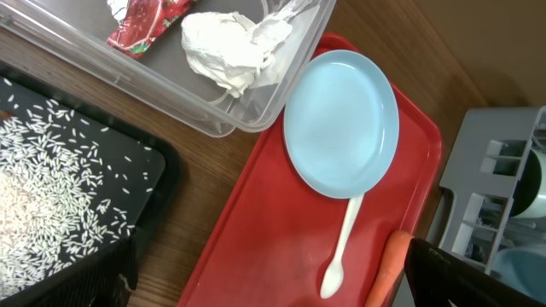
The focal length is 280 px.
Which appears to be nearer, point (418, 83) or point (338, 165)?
point (338, 165)

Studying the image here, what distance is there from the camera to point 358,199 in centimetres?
37.9

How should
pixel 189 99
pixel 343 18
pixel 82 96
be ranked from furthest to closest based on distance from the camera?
pixel 343 18 → pixel 82 96 → pixel 189 99

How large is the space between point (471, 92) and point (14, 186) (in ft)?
2.149

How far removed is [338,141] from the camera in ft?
1.191

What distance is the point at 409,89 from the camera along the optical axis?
427mm

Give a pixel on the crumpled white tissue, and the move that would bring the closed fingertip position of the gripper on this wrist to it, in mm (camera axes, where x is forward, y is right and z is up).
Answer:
(227, 47), offset (145, -39, 127)

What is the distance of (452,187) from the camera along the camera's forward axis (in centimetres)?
45.4

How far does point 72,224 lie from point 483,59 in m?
0.611

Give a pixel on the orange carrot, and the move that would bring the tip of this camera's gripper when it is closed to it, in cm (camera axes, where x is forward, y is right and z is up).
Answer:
(388, 264), offset (30.2, 16.7, -12.5)

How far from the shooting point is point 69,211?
0.239 meters

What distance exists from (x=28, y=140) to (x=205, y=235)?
0.176 meters

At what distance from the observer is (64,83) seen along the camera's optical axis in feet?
0.765

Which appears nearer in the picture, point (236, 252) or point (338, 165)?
point (236, 252)

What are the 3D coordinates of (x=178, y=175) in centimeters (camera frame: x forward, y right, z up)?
(27.6, -9.5, -2.1)

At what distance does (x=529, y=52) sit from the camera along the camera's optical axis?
40.9 cm

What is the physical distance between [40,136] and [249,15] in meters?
0.227

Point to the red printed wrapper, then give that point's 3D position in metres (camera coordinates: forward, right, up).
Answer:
(146, 20), at (0.243, -0.112, 0.118)

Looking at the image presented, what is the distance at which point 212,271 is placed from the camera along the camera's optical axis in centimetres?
30.0

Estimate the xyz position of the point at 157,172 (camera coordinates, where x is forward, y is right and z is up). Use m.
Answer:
(0.268, -0.113, -0.018)
